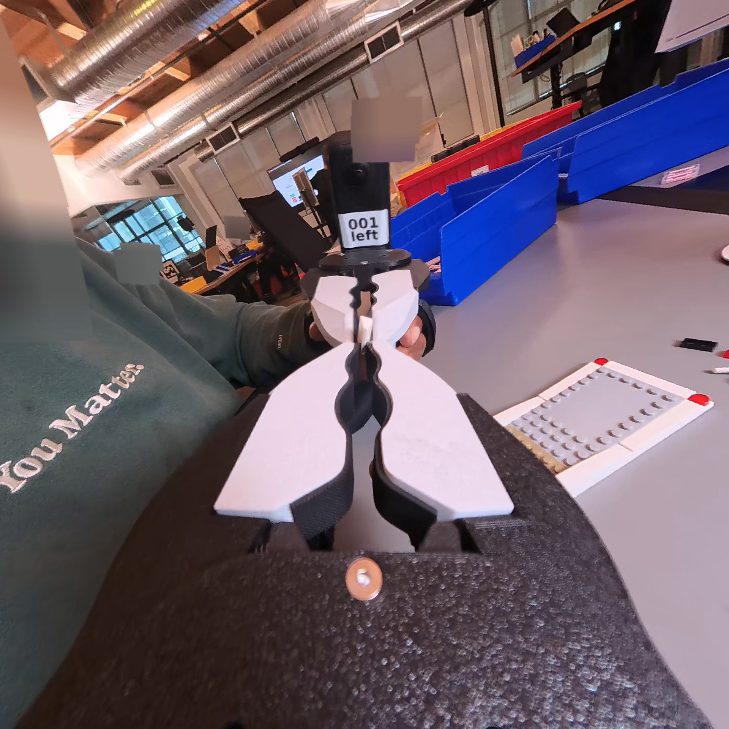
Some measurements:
From the camera's viewpoint, is the spot at column 706, row 193 closer in than the spot at column 343, row 457?
no

